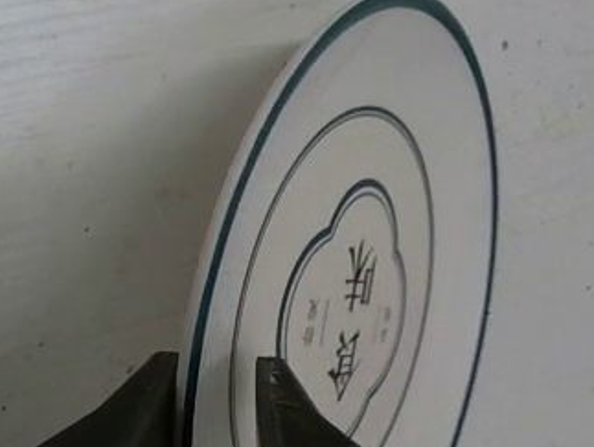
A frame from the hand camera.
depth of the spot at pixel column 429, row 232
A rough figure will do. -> 0.23 meters.
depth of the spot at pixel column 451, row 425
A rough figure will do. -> 0.27 meters.
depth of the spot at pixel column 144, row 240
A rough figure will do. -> 0.20 meters.
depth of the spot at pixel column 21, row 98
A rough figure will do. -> 0.18 meters.
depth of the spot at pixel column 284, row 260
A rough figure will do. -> 0.18 meters.
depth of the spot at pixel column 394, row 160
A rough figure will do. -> 0.21 meters.
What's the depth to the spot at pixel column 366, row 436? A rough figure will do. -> 0.23 meters.
